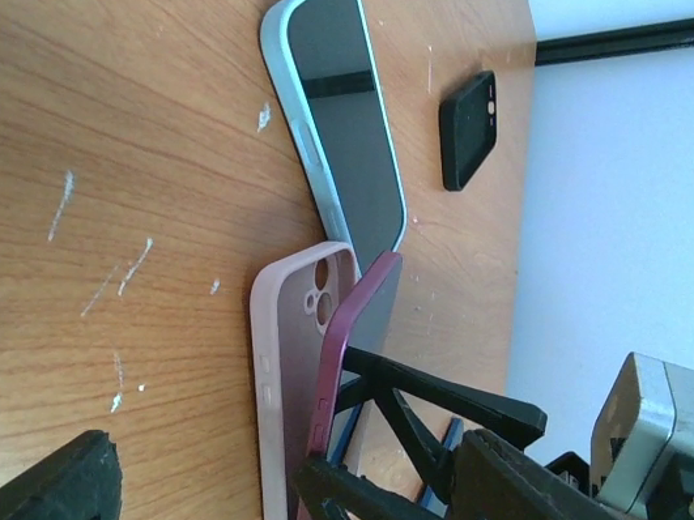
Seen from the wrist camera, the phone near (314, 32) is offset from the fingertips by 1 centimeter right.
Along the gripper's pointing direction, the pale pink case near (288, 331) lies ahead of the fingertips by 10 centimeters.
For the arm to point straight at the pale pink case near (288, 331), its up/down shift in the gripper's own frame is 3 centimeters down.
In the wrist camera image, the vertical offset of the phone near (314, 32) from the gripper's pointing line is 7 centimeters up.
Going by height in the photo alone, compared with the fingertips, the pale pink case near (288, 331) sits higher.
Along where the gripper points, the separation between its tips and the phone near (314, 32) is 16 centimeters.
